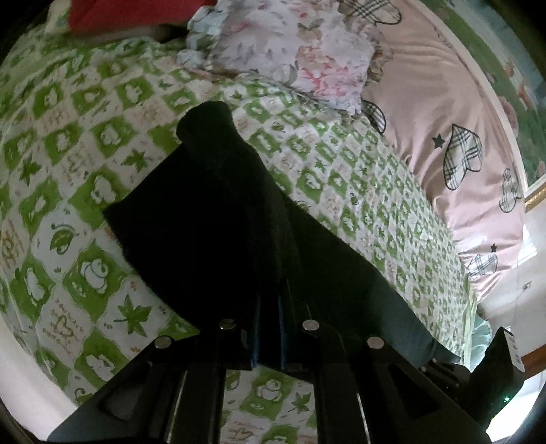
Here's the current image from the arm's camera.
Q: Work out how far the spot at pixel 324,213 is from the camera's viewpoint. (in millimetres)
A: The spot at pixel 324,213 sits 264 millimetres from the camera.
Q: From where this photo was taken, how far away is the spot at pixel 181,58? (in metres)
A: The camera is separated from the spot at pixel 181,58 by 0.217 metres.
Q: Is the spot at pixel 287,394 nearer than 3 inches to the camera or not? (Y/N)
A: N
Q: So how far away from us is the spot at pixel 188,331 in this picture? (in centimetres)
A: The spot at pixel 188,331 sits 12.9 centimetres from the camera.
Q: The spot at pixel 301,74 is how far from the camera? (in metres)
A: Relative to the camera, the spot at pixel 301,74 sits at a depth of 0.291 metres.
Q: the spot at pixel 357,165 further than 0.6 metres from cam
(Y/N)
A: N
